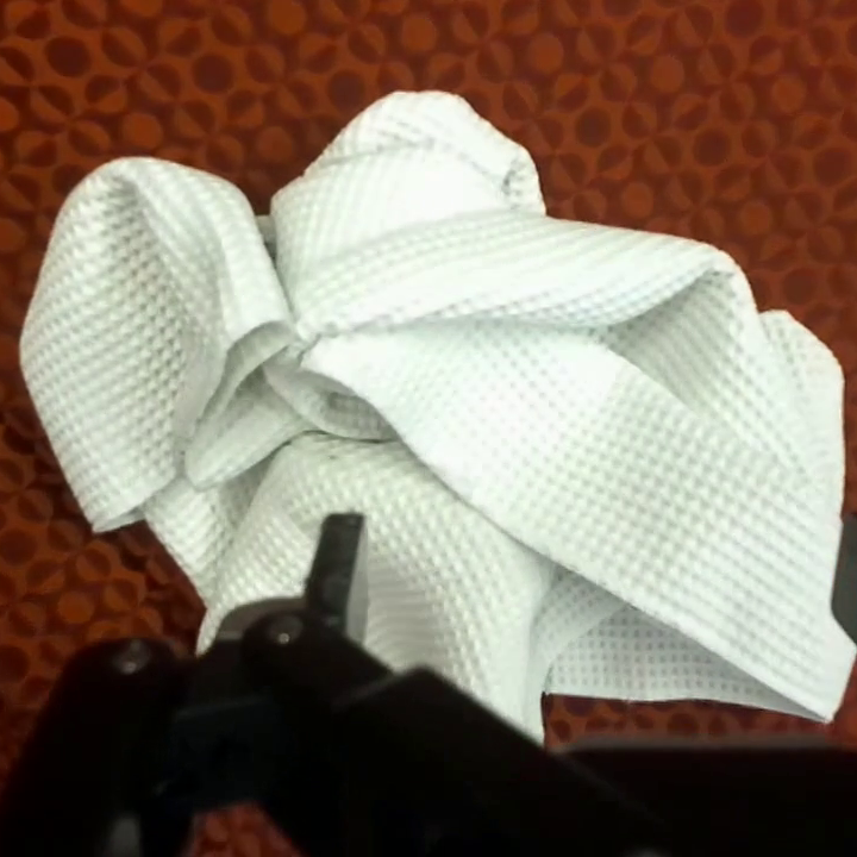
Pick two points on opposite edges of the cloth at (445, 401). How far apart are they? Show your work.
Actual size ≈ 26.7 cm
Edge pixels: (37, 291), (839, 507)
Size in pixels = √((839 − 37)² + (507 − 291)²) = 831 px
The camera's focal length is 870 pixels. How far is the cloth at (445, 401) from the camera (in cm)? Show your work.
Distance = focal length × actual size ÷ size in pixels = 870 × 26.7 ÷ 831 = 28.0 cm
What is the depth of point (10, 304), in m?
0.306
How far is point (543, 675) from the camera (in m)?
0.306
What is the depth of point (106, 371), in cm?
28.2
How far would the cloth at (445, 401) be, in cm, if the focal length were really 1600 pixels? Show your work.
Distance = focal length × actual size ÷ size in pixels = 1600 × 26.7 ÷ 831 = 51.4 cm
